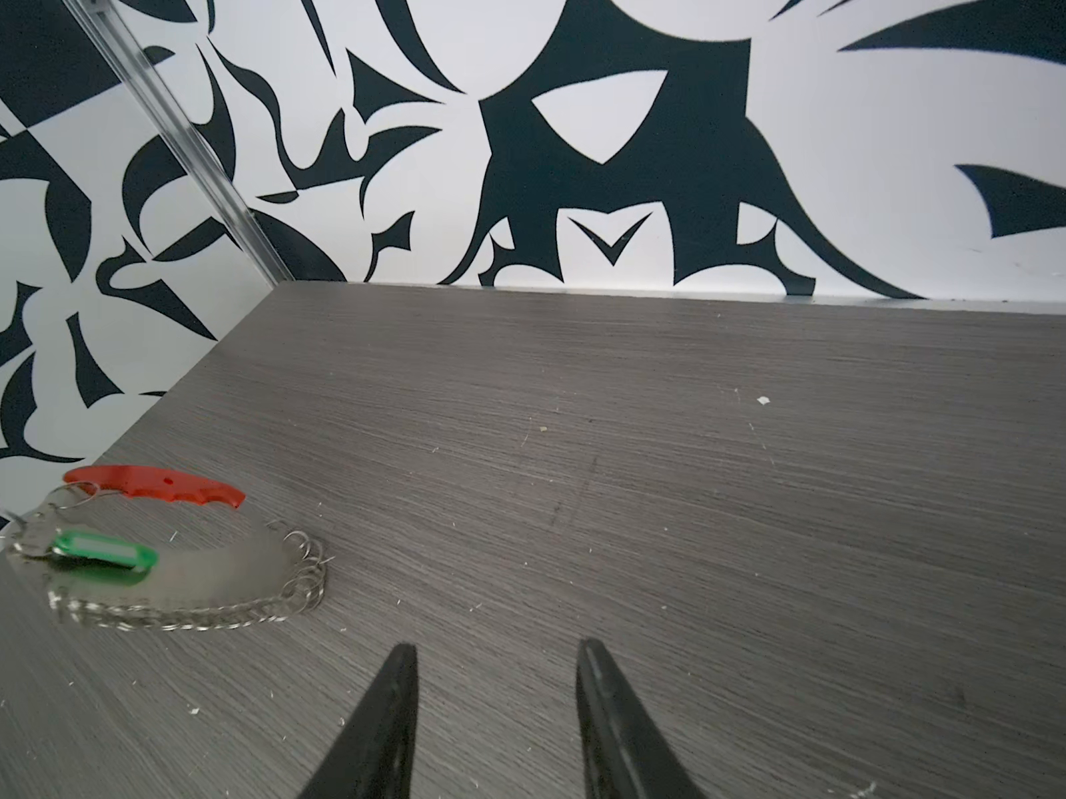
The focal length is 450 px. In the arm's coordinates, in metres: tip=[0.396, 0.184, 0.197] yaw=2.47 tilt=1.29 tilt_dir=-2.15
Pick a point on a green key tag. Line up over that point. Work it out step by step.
Green key tag: at (81, 544)
Going straight down, the gripper lands: below the picture
Offset right in the picture ≈ -0.241 m
Offset up in the picture ≈ 0.086 m
Picture right, in the arm's axes = (cos(yaw), sin(yaw)) = (cos(2.47), sin(2.47)) = (-0.783, 0.622)
Picture up, in the arm's axes = (-sin(yaw), cos(yaw)) = (-0.622, -0.783)
Move = offset right × picture right + offset up × picture up = -0.241 × (-0.783, 0.622) + 0.086 × (-0.622, -0.783) = (0.135, -0.217) m
Goal = tip + move = (0.396, 0.184) + (0.135, -0.217) = (0.531, -0.033) m
Distance to move = √(0.135² + (-0.217)²) = 0.256 m
Lined up to begin with (within 0.02 m)? 0.256 ≥ 0.02, so no
